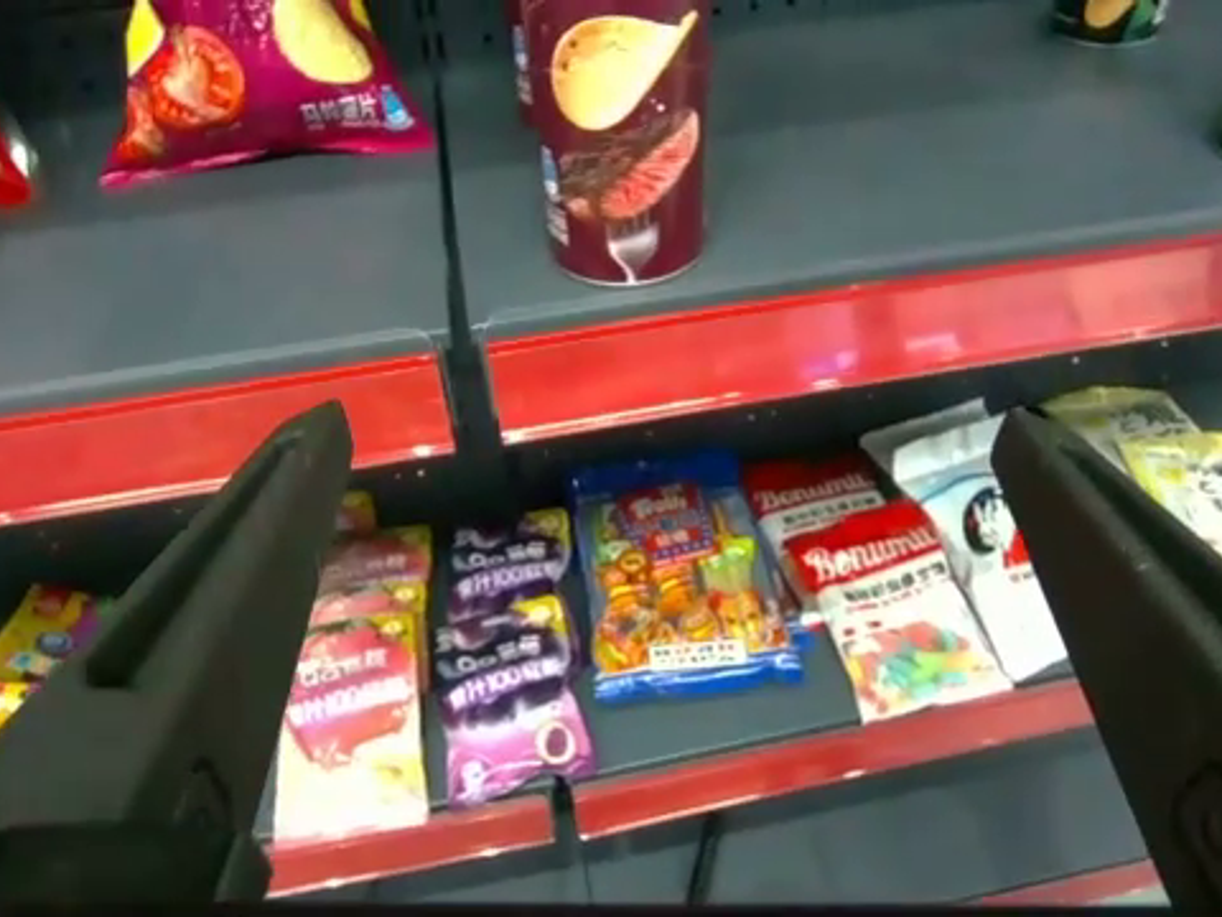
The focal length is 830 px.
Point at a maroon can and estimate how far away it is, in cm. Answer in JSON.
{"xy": [617, 154], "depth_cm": 29.4}
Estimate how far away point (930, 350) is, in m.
0.338
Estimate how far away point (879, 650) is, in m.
0.653
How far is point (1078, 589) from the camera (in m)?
0.107
